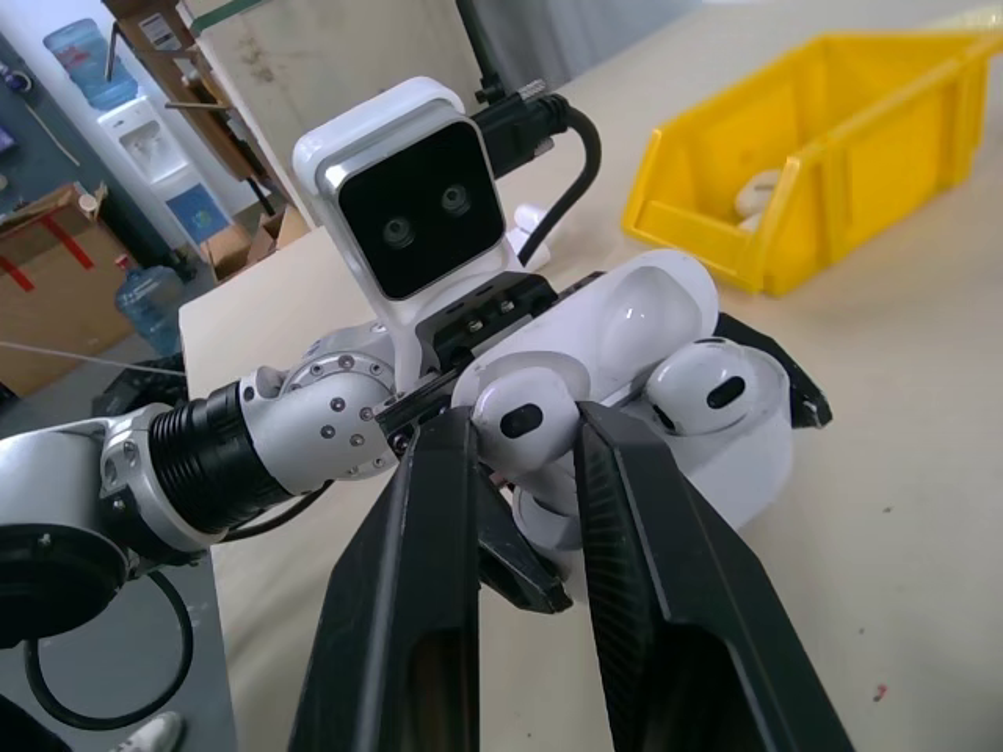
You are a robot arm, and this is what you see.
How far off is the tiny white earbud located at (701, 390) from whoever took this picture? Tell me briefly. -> Depth: 11.6 cm.
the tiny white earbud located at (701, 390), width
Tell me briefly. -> Just about 2.0 cm.
